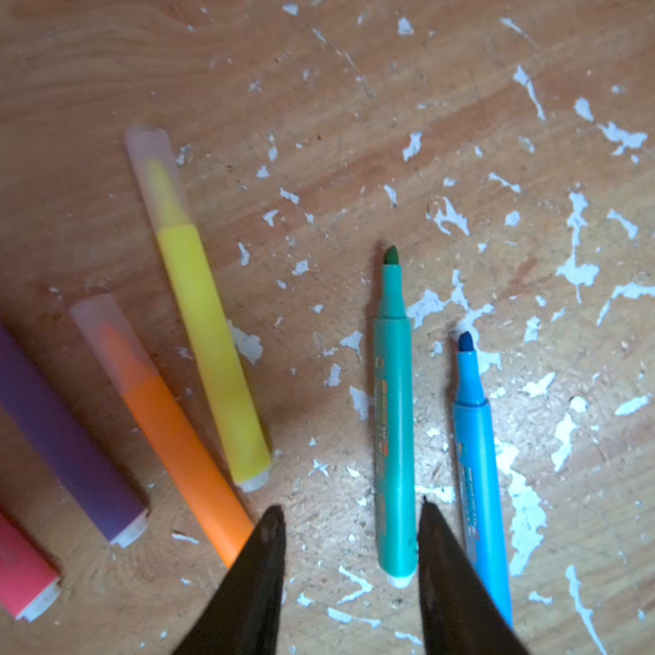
Query: How should I move, left or right, to get my gripper in line with the orange pen at (97, 315)?
Result: left
Query: How should I move, left or right, to get my gripper in line with the green pen at (392, 342)?
Result: right
Query: How should I move, left or right, to get my gripper in line with the yellow pen at (246, 453)?
Result: left
